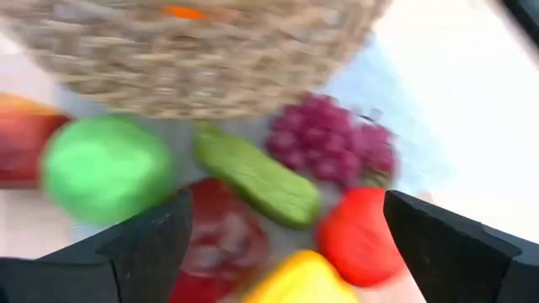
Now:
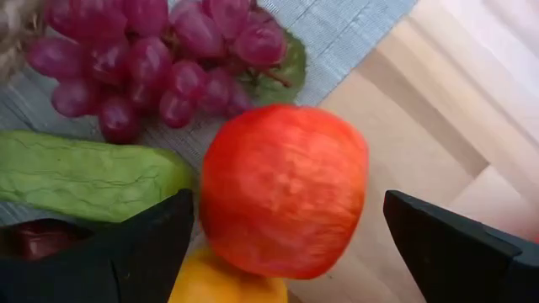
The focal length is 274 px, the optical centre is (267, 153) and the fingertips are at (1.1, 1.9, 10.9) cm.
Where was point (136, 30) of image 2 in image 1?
[330, 128]
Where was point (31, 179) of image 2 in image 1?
[246, 167]
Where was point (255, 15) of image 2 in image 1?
[387, 147]
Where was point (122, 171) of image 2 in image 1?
[294, 186]
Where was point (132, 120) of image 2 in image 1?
[301, 165]
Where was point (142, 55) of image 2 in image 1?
[332, 140]
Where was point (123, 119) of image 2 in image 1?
[299, 162]
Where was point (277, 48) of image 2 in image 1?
[388, 165]
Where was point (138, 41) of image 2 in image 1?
[330, 132]
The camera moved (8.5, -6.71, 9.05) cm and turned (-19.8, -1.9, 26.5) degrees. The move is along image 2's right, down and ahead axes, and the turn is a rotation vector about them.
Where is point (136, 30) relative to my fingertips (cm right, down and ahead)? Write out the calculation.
Match in image 1: (330, 128)
Lens distortion: small
Corrected for the turn = (330, 128) rotated by (19.8, 1.9, -26.5) degrees = (304, -4)
Shift in x = 304 - 136 = 168 px
Pixels from centre = 304 - 267 = 37 px
Depth = (focal length · move right - pixels from centre · move ahead) / shift = (274 · 8.5 - 37 · 9.05) / 168 = (2329 - 334.85) / 168 = 1994.15 / 168 = 11.9 cm
Right of the camera = (x - centre x) · depth / focal length = (136 - 267) · 11.9 / 274 = -5.7 cm
Down from the camera = (y - centre y) · depth / focal length = (30 - 153) · 11.9 / 274 = -5.3 cm
Offset = (right, down, depth) - fingertips = (-5.7, -5.3, 11.9) - (1.1, 1.9, 10.9) = (-6.8, -7.2, 1.0) cm
Between the fingers? no
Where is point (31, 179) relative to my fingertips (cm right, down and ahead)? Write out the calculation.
Match in image 1: (246, 167)
Lens distortion: small
Corrected for the turn = (246, 167) rotated by (19.8, 1.9, -26.5) degrees = (241, 80)
Shift in x = 241 - 31 = 210 px
Pixels from centre = 241 - 267 = -26 px
Depth = (focal length · move right - pixels from centre · move ahead) / shift = (274 · 8.5 - (-26) · 9.05) / 210 = (2329 - (-235.3)) / 210 = 2564.3 / 210 = 12.2 cm
Right of the camera ≈ -10.7 cm
Down from the camera ≈ 1.2 cm
Offset = (right, down, depth) - fingertips = (-10.7, 1.2, 12.2) - (1.1, 1.9, 10.9) = (-11.8, -0.7, 1.3) cm
Between the fingers? no
